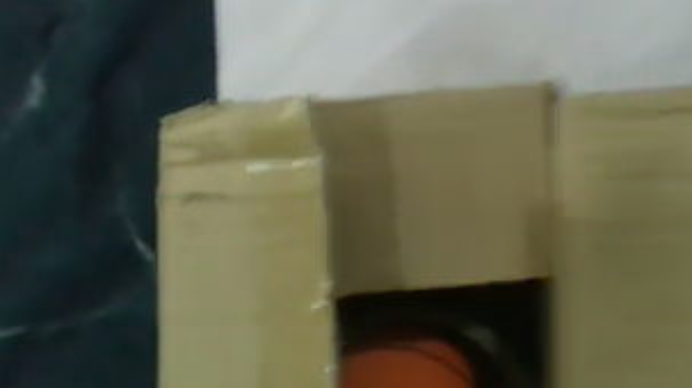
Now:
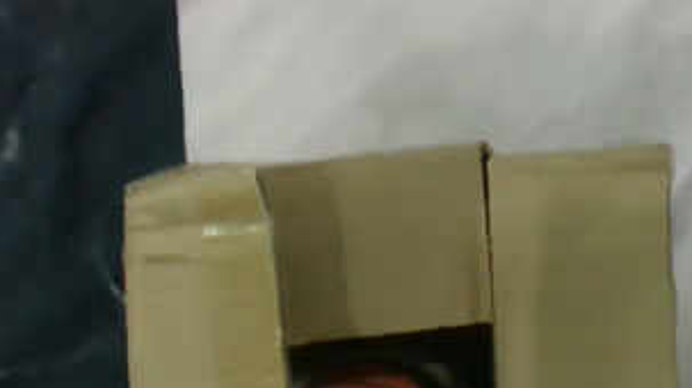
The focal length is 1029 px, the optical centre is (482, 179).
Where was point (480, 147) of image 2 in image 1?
[545, 87]
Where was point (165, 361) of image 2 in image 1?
[200, 308]
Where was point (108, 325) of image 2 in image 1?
[134, 282]
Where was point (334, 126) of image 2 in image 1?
[376, 79]
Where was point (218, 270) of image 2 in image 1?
[261, 208]
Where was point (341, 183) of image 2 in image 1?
[394, 122]
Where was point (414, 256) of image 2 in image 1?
[472, 203]
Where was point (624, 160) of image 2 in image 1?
out of view
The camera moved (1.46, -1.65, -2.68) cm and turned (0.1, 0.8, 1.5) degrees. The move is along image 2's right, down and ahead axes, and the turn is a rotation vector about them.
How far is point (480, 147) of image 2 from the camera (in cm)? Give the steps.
Same point in image 1: (545, 87)
Lens distortion: small
With the camera's turn undone = (545, 87) rotated by (-0.1, -0.8, -1.5) degrees = (528, 87)
Disparity in y = 87 - 147 = -60 px
Pixels from centre = 87 - 179 = -92 px
Depth = (focal length · move down - pixels from centre · move ahead) / disparity = (1029 · (-1.65) - (-92) · (-2.68)) / (-60) = (-1697.85 - 246.56) / (-60) = -1944.41 / (-60) = 32.4 cm
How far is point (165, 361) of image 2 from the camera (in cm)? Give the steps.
Same point in image 1: (200, 308)
Lens distortion: small
With the camera's turn undone = (200, 308) rotated by (-0.1, -0.8, -1.5) degrees = (188, 318)
Disparity in y = 318 - 361 = -43 px
Pixels from centre = 318 - 179 = 139 px
Depth = (focal length · move down - pixels from centre · move ahead) / disparity = (1029 · (-1.65) - 139 · (-2.68)) / (-43) = (-1697.85 - (-372.52)) / (-43) = -1325.33 / (-43) = 30.8 cm
